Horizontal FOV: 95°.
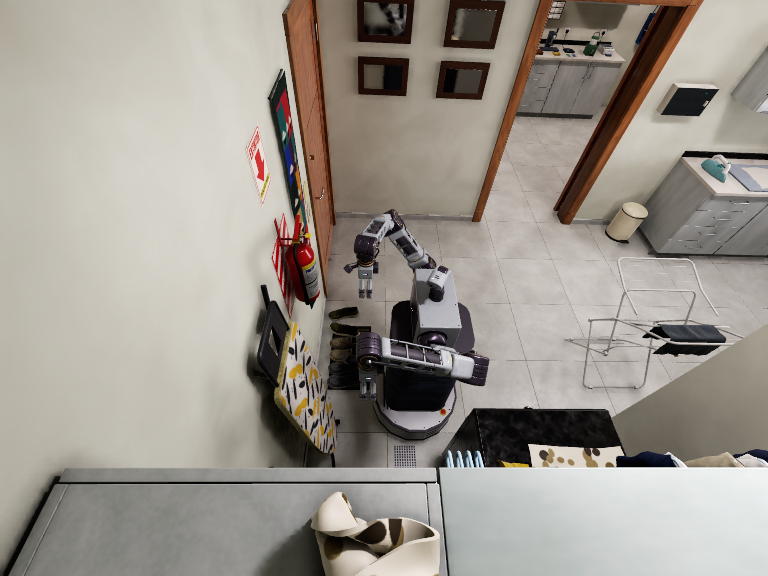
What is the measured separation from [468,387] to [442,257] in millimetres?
1409

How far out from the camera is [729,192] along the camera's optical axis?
305.8 cm

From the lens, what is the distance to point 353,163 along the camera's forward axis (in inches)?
135.47

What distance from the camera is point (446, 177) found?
3574 mm

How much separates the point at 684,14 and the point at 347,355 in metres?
3.44

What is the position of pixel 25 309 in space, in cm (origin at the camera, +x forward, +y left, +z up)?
(43.1, 44.1, -2.6)

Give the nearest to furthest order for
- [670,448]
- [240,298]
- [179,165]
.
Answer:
[179,165], [240,298], [670,448]

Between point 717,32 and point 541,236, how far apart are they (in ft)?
6.55

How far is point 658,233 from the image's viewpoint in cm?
366.4

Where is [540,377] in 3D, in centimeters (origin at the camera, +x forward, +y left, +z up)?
(284.9, -127.3, -72.8)

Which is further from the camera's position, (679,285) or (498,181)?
(498,181)

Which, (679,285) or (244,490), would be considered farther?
(679,285)

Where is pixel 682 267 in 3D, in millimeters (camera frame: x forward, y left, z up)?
(3700, -3152, 216)

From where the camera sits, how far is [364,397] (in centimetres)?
110.3

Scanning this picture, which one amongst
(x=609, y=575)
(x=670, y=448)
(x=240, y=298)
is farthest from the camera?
(x=670, y=448)

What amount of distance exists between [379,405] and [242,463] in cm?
129.8

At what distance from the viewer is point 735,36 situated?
2636 millimetres

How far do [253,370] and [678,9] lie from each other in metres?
3.71

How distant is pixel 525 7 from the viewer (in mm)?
2488

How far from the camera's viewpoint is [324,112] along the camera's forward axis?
2914mm

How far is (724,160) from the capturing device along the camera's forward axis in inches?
123.00

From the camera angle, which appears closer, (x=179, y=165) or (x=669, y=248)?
(x=179, y=165)

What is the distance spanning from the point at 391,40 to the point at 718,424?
3.15 m
